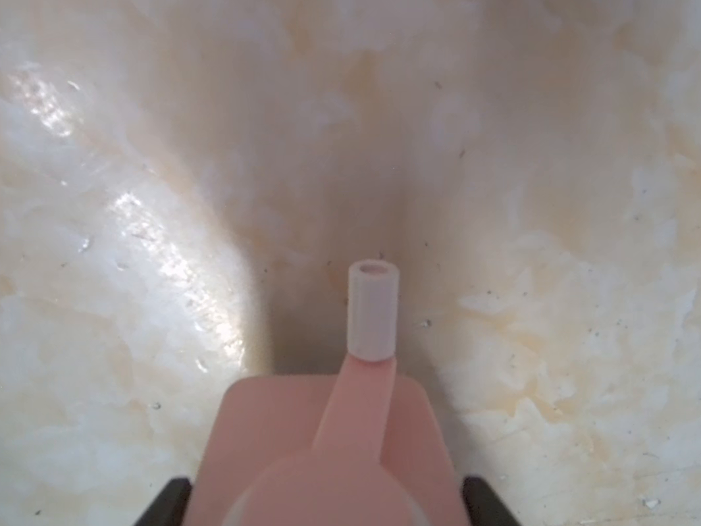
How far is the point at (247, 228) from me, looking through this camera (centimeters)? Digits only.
13
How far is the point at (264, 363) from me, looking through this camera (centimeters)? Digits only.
15
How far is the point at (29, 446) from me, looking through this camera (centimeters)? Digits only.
15
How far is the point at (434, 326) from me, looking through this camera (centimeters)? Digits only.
16
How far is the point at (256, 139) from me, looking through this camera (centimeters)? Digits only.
12
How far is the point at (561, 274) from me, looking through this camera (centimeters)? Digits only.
16
